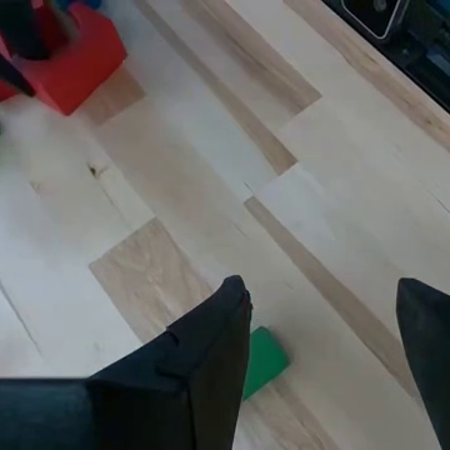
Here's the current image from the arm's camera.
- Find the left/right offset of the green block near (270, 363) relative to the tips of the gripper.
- left 0.7 inches
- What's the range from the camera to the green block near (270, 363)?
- about 7.8 inches
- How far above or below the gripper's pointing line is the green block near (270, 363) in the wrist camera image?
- down 2.9 inches
